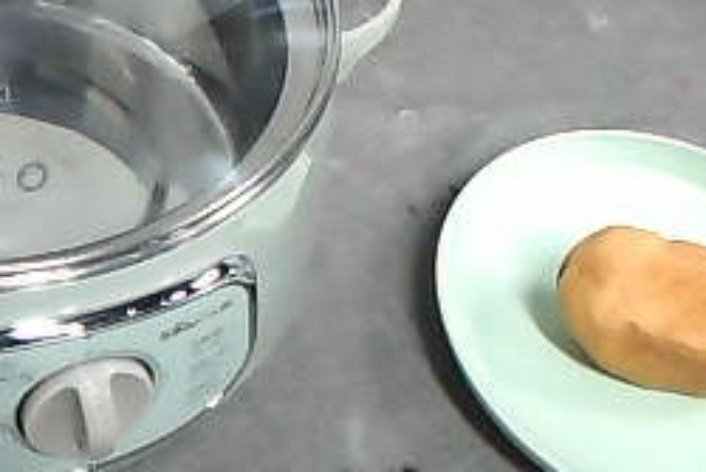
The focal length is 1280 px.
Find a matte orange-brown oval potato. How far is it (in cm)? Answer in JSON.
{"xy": [670, 315], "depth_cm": 50.4}
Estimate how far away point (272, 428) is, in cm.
48.9
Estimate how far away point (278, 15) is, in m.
0.463
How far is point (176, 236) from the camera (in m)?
0.373
